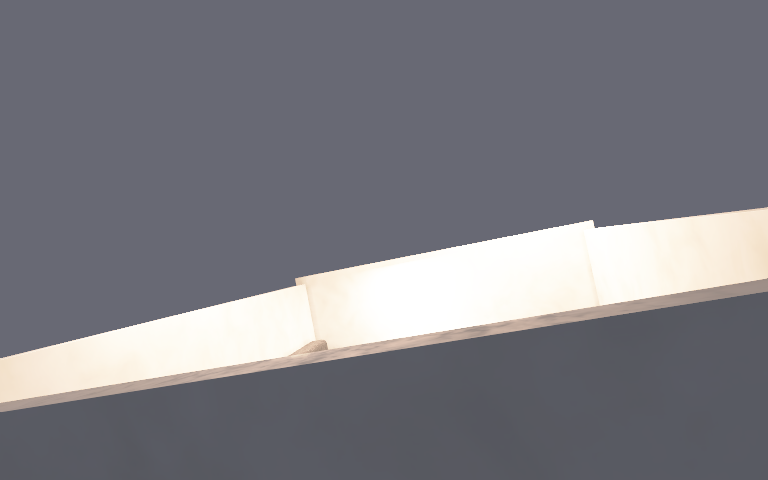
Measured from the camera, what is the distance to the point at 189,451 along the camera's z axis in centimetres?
61.0

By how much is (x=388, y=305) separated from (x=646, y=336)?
17.683 feet

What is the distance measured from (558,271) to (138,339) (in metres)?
4.537

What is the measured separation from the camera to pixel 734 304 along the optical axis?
1.603ft

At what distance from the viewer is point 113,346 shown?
2.754m

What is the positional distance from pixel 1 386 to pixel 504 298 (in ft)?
15.759

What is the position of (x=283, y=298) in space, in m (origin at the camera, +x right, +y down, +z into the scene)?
(-1.200, 0.698, 5.289)

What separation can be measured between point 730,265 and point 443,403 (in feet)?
8.804

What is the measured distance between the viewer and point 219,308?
3.953m

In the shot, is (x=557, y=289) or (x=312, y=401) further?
(x=557, y=289)

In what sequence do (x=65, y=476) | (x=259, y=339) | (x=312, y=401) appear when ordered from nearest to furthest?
(x=312, y=401) < (x=65, y=476) < (x=259, y=339)

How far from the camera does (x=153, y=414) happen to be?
62.1 cm

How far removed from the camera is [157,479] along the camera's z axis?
2.032ft

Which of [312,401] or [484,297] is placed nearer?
[312,401]

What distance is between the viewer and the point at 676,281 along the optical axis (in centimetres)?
318.2

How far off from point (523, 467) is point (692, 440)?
18.8cm

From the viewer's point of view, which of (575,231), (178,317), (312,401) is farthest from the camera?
(575,231)

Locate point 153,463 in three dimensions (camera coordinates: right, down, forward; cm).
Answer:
(-32.3, 31.3, 62.1)

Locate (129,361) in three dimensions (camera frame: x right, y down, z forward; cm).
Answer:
(-163.9, 78.2, 285.3)

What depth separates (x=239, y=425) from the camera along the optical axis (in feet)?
1.958

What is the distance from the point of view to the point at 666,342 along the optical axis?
0.501 metres

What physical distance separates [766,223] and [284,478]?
251.2cm

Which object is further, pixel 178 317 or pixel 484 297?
pixel 484 297
